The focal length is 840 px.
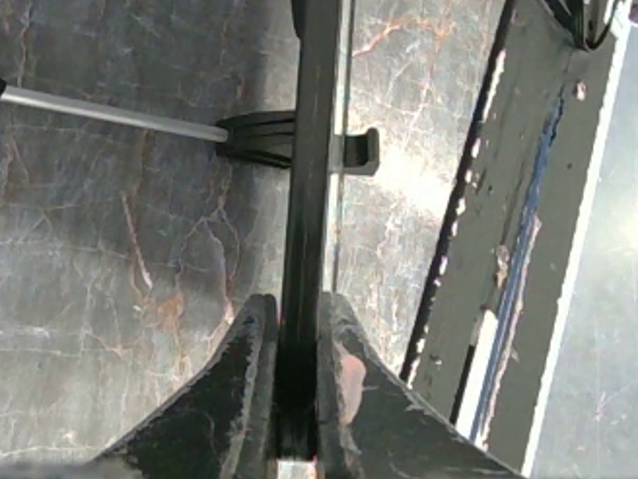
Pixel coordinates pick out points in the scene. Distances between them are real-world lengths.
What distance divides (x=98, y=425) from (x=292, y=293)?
17.7 cm

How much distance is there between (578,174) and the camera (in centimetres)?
51.6

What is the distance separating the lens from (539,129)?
1.585ft

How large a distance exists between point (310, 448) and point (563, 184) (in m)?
0.45

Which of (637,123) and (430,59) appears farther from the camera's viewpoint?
(637,123)

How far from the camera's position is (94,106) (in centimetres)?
27.2

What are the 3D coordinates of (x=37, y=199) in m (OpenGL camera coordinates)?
(-0.087, 0.013, -0.259)

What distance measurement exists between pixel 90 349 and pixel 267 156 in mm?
100

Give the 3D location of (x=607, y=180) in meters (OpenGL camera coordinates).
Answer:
(0.187, 0.039, -0.545)

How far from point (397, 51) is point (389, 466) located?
12.97 inches

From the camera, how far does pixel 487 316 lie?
44.4 centimetres

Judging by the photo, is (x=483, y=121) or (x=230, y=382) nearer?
(x=230, y=382)

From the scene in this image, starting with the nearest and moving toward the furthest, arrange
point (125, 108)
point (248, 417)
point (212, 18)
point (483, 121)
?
point (248, 417), point (125, 108), point (212, 18), point (483, 121)

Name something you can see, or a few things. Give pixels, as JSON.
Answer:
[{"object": "slim metal wire stand", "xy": [55, 108]}]

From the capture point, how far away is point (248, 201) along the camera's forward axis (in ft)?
1.06

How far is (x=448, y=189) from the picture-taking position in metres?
0.42

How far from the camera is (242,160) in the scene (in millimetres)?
319

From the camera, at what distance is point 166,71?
294 millimetres
